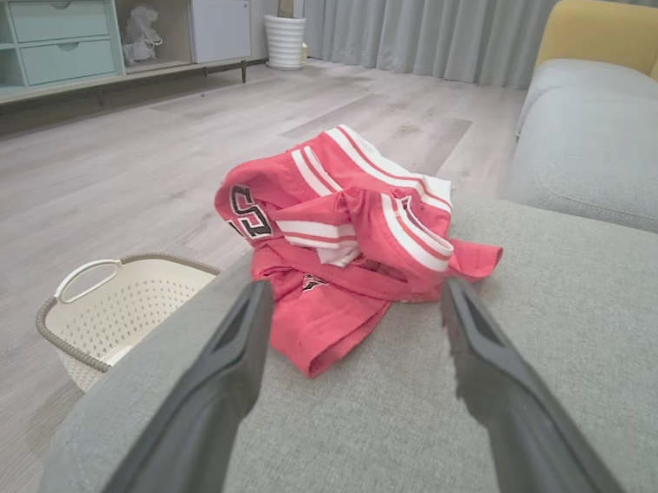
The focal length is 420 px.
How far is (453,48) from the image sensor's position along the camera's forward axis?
11.602ft

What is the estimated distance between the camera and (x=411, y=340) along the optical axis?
280 mm

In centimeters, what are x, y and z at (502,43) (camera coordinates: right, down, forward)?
(141.5, -165.9, 337.0)

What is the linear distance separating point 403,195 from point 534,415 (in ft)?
0.958

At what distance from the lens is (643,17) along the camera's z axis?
7.252ft

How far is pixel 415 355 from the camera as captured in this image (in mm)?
268

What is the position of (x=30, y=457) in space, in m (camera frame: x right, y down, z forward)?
(-0.415, 0.294, 0.591)

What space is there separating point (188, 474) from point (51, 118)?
7.646 feet

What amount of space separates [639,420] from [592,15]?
288.9 centimetres

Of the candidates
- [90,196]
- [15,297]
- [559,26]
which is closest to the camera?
[15,297]

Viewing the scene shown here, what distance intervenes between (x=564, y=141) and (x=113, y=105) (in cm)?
213.7

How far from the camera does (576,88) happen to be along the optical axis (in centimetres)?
137.4

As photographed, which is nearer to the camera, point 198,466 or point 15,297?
point 198,466

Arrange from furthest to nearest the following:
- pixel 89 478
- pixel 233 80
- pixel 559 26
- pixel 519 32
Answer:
1. pixel 519 32
2. pixel 233 80
3. pixel 559 26
4. pixel 89 478

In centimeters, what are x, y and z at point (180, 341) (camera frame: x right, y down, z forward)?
(-10.4, 6.7, 30.1)

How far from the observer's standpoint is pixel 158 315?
2.636ft

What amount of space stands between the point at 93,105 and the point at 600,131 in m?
2.239

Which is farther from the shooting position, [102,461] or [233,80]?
[233,80]

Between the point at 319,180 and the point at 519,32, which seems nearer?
the point at 319,180

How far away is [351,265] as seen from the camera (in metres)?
0.324

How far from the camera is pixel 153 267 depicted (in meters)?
0.761

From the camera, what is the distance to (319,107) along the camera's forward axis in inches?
95.10

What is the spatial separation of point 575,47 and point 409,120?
1.169 metres
